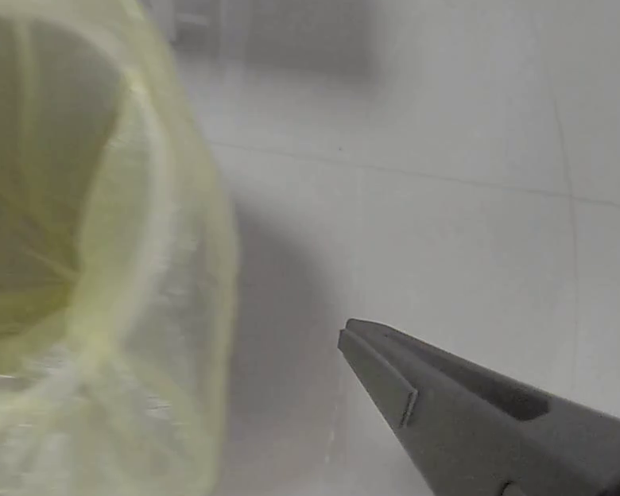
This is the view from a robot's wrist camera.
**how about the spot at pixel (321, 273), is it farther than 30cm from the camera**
yep

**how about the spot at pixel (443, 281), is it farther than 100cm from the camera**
nope

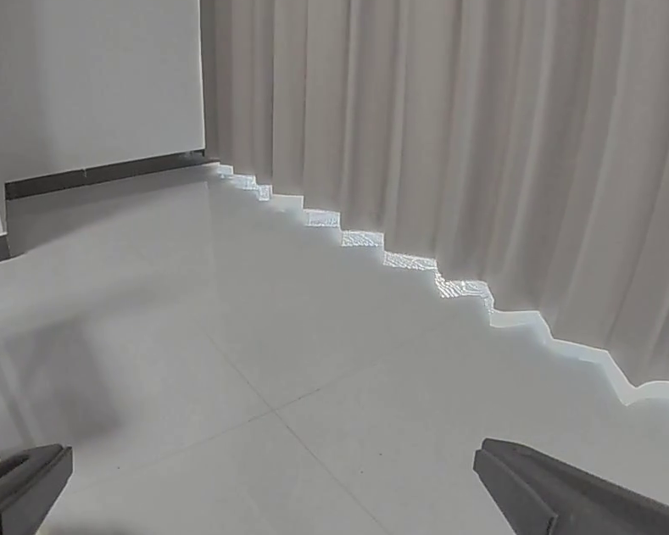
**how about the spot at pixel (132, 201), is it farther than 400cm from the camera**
nope

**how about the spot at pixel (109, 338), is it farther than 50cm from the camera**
yep

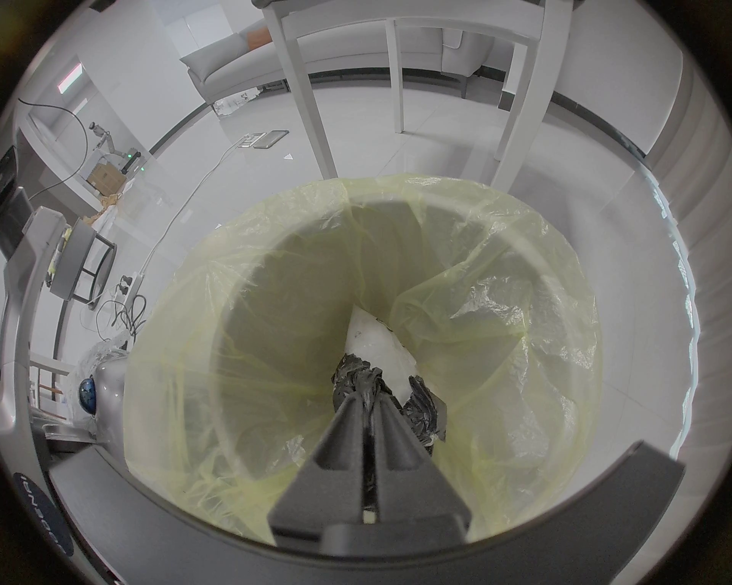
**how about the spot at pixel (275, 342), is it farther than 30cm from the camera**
nope

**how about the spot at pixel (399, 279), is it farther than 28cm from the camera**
nope

